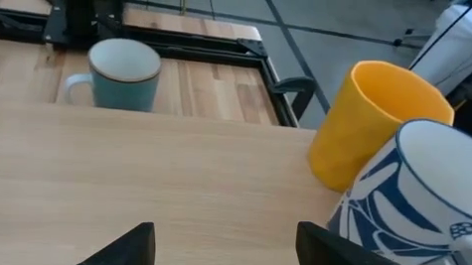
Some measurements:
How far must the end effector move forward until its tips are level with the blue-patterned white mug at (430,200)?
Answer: The blue-patterned white mug at (430,200): 7.2 cm.
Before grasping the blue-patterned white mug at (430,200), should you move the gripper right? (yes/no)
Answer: Yes.
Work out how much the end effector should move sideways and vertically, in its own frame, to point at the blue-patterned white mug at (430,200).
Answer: Shift 12.3 cm right and 2.1 cm down.
